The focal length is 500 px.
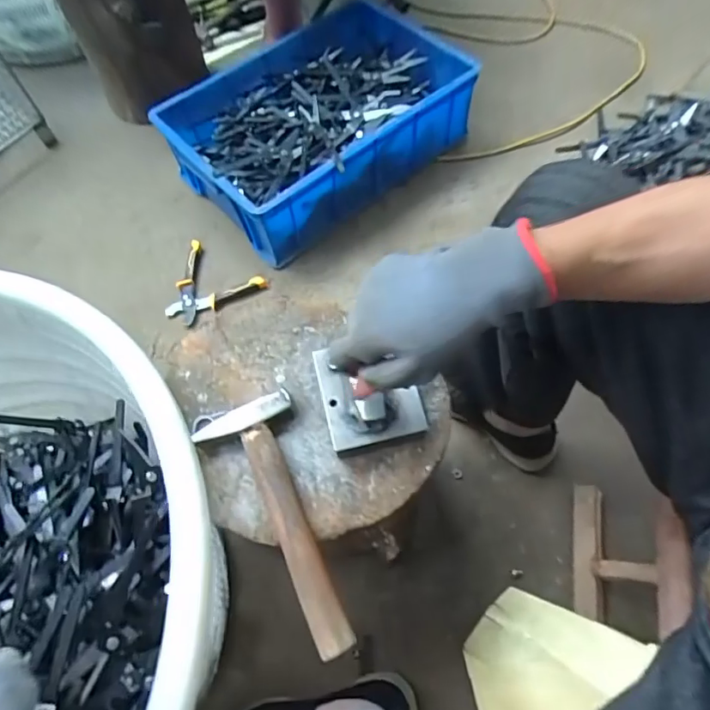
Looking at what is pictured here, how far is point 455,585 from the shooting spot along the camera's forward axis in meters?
0.672

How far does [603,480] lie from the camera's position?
2.312 ft

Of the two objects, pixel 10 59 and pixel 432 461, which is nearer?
pixel 432 461

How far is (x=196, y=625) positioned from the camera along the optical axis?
0.389m

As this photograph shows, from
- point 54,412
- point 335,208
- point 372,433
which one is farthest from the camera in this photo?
point 335,208

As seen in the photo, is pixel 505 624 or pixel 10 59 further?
pixel 10 59

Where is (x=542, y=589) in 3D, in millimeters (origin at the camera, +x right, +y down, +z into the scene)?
(249, 312, 659)

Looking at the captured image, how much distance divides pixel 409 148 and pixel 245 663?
87.3 cm

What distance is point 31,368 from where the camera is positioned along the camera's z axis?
2.092 feet

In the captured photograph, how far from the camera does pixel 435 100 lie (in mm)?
897

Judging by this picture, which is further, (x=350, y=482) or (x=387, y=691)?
(x=387, y=691)

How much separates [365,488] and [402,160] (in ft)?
2.341

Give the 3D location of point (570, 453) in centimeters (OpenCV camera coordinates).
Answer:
(31.2, 14.3, 72.0)

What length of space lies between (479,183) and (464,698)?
84.7cm

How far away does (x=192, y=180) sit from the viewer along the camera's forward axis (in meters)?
0.950

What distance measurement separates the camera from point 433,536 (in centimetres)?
70.2

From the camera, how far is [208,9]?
3.923 ft

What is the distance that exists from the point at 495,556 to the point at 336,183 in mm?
634

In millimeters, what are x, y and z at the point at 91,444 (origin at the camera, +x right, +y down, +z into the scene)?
(-339, 115, 645)

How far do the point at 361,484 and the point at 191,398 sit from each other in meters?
0.178

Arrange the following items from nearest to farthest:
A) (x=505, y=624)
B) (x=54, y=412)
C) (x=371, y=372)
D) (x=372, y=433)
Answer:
(x=371, y=372) < (x=372, y=433) < (x=505, y=624) < (x=54, y=412)

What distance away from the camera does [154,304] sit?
35.59 inches

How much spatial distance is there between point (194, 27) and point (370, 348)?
1169 millimetres
